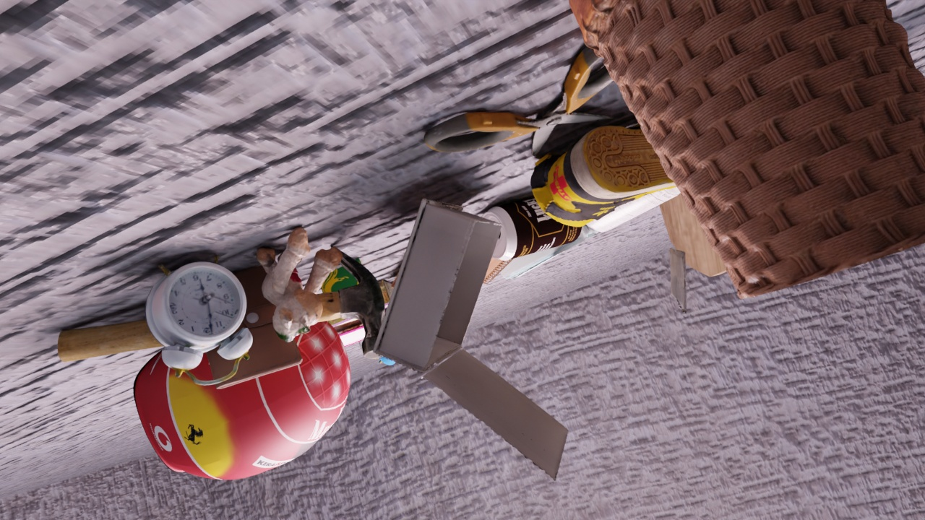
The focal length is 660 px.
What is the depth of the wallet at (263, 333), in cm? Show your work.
Edges: (235, 271), (269, 373)
Real size ≈ 11.1 cm
Size in pixels = √((269 - 235)² + (373 - 271)²) = 108 px
Depth = focal length × real size / size in pixels = 660 × 11.1 / 108 = 67.8 cm
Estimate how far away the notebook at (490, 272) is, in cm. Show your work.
Edges: (391, 284), (508, 263)
Real size ≈ 17.7 cm
Size in pixels = √((508 - 391)² + (284 - 263)²) = 119 px
Depth = focal length × real size / size in pixels = 660 × 17.7 / 119 = 98.2 cm
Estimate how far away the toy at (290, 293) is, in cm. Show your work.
Edges: (294, 229), (294, 340)
Real size ≈ 11.1 cm
Size in pixels = 340 - 229 = 111 px
Depth = focal length × real size / size in pixels = 660 × 11.1 / 111 = 66.0 cm
